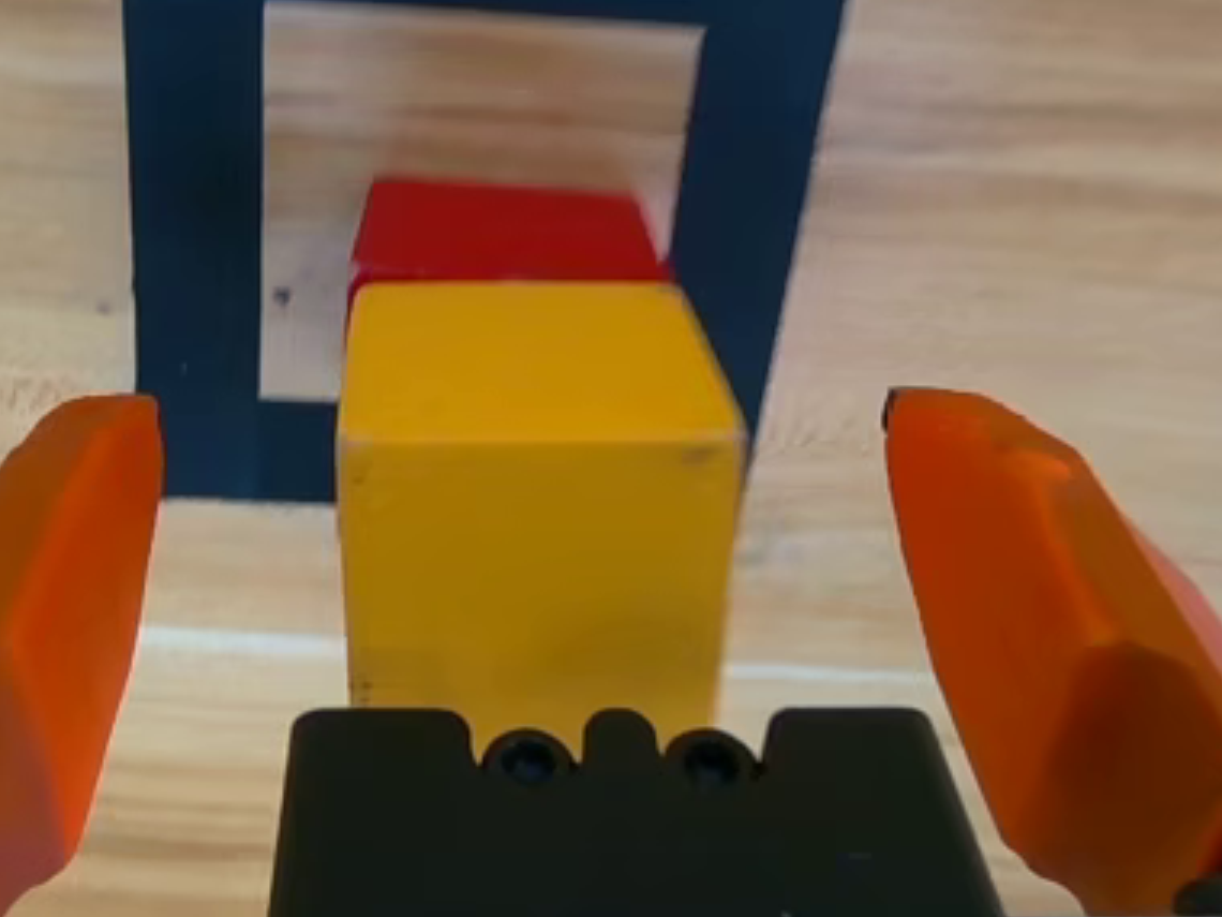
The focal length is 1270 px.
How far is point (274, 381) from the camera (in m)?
0.203
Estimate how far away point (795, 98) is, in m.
0.184
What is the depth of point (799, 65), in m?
0.182
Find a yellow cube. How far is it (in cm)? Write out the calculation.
Location: (538, 500)
Endpoints: (339, 516), (738, 516)
Size in pixels = 738 − 339 = 399 px
Real size ≈ 3.7 cm
Depth = focal length × real size ÷ size in pixels = 1270 × 3.7 ÷ 399 = 11.8 cm
